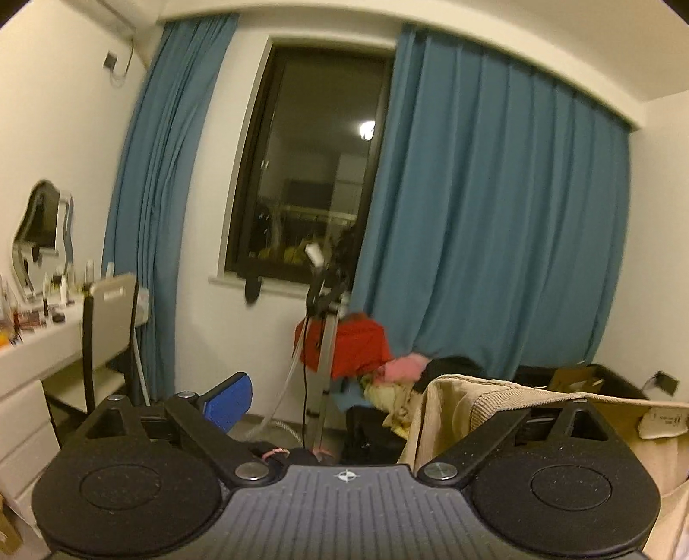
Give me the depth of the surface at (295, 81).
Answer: About 155.7 cm from the camera.
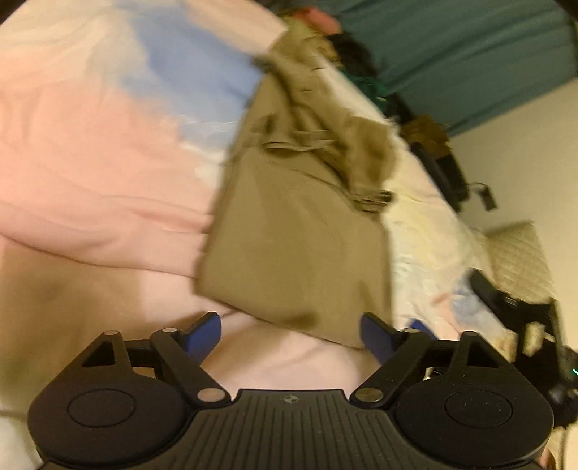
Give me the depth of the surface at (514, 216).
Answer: About 126.1 cm from the camera.
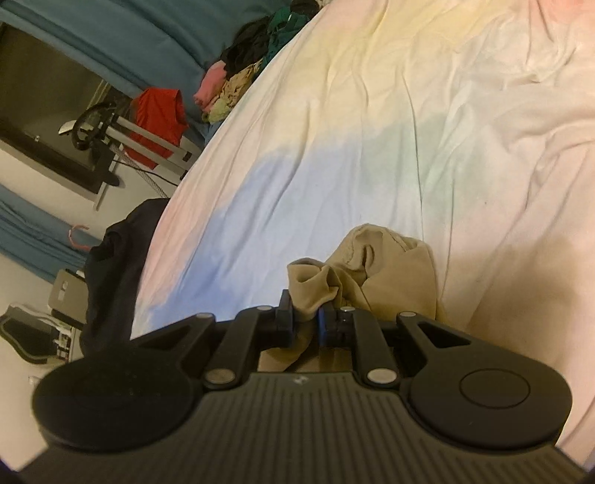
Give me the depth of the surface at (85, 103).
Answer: About 107.8 cm from the camera.
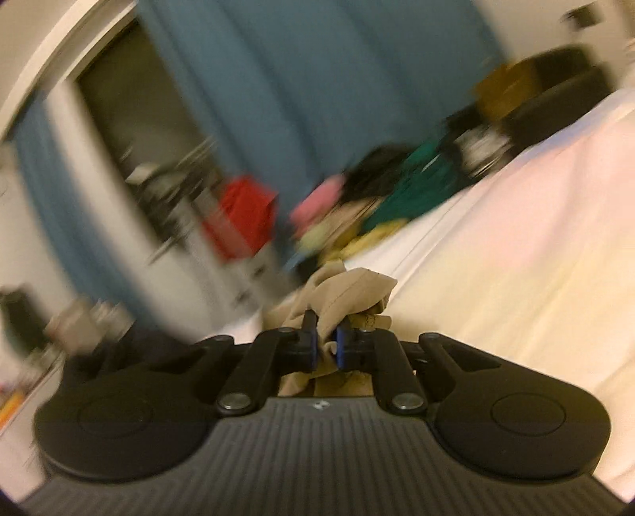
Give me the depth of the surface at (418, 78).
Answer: About 102.4 cm from the camera.
